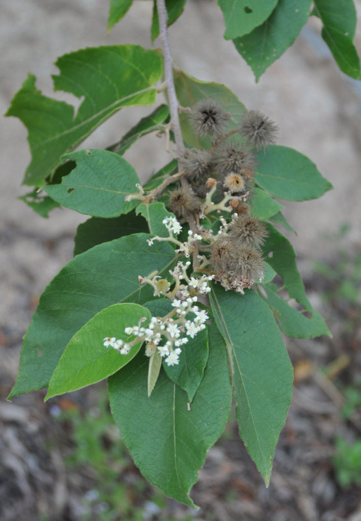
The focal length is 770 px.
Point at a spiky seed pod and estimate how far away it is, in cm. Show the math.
Pixel: (209, 118)
Opposite edges: (193, 105), (223, 130)
Apparent span = √((223 - 193)² + (130 - 105)²) = 39 px
Physical span ≈ 2.1 cm
Distance from the camera = focal length · physical span / apparent span = 770 · 2.1 / 39 = 41.5 cm
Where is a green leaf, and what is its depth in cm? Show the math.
Pixel: (255, 372)
Opposite edges: (242, 295), (267, 485)
Apparent span = √((267 - 242)² + (485 - 295)²) = 192 px
Physical span ≈ 8.8 cm
Distance from the camera = focal length · physical span / apparent span = 770 · 8.8 / 192 = 35.3 cm
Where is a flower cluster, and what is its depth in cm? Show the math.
Pixel: (164, 331)
Opposite edges: (106, 346), (206, 314)
Apparent span = √((206 - 106)² + (346 - 314)²) = 105 px
Physical span ≈ 4.6 cm
Distance from the camera = focal length · physical span / apparent span = 770 · 4.6 / 105 = 33.7 cm
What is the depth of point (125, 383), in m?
0.350
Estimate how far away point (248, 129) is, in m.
0.417
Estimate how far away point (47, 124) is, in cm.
47.7
